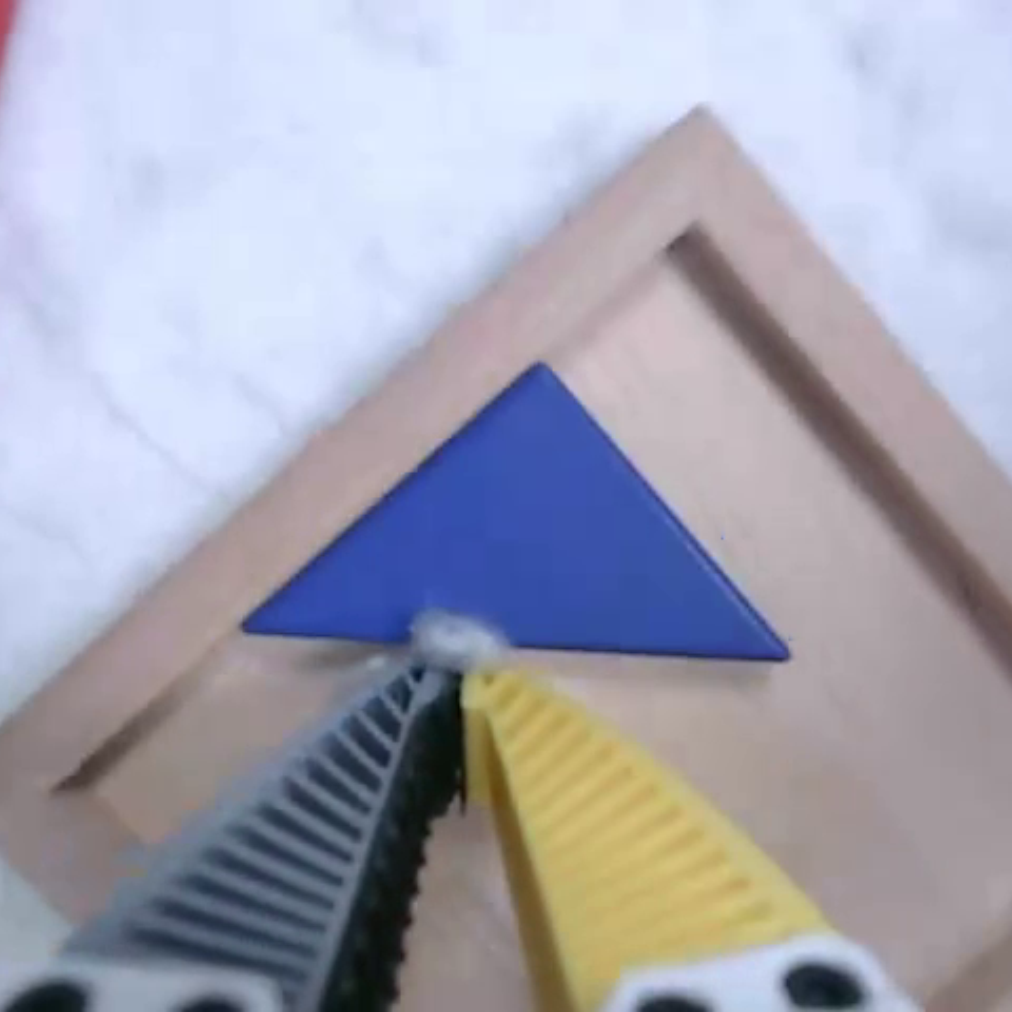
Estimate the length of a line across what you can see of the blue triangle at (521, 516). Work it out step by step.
True size ≈ 3.3 cm
Endpoints: (515, 644), (528, 371)
Size in pixels = √((528 - 515)² + (644 - 371)²) = 273 px
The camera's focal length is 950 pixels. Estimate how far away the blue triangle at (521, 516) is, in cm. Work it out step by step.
Depth = focal length · true size / size in pixels = 950 · 3.3 / 273 = 11.5 cm
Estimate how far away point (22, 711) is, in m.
0.117
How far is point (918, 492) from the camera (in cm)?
11.9
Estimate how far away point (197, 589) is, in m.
0.116
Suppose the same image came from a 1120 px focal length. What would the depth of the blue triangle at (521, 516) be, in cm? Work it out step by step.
Depth = focal length · true size / size in pixels = 1120 · 3.3 / 273 = 13.5 cm
